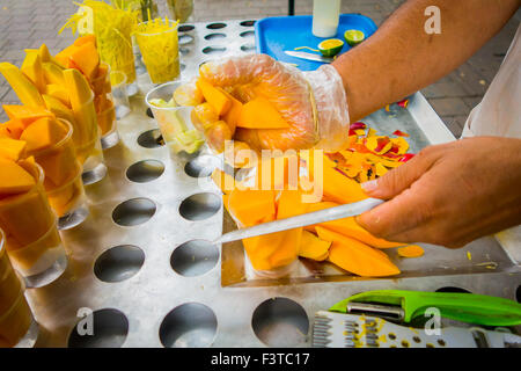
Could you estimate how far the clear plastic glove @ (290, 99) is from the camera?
48.0 centimetres or so.
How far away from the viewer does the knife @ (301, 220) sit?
Around 36.7 centimetres.
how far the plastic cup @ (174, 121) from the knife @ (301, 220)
About 19.8 centimetres apart.
